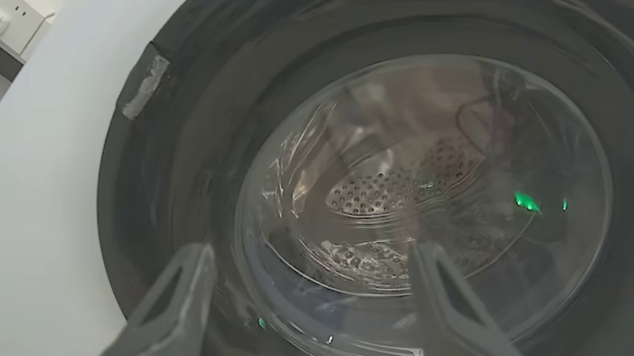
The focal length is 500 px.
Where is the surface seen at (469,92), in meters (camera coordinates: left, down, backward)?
(-0.115, -0.065, -0.382)

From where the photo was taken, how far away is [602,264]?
1.340 feet

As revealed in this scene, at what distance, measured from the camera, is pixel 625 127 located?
0.359m

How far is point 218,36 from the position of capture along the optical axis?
328 millimetres

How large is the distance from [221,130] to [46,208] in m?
0.174

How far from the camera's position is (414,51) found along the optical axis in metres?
0.348

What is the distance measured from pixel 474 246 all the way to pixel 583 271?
0.323 ft

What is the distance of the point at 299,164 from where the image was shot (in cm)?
43.5

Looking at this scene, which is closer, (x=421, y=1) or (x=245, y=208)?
(x=421, y=1)

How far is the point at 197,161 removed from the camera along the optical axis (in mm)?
370

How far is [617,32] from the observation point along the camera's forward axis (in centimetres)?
32.5

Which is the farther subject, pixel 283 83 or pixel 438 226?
pixel 438 226

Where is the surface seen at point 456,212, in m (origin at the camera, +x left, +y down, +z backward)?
(-0.131, 0.032, -0.466)

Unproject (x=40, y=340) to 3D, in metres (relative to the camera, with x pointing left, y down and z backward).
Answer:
(0.277, 0.162, -0.484)

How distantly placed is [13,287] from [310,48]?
35.2 cm

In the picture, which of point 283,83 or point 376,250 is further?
point 376,250

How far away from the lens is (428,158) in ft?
1.440

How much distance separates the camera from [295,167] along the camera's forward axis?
0.434 metres

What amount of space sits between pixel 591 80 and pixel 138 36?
12.26 inches

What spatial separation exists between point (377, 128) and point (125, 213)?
0.212 m

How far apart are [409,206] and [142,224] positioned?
23.7cm
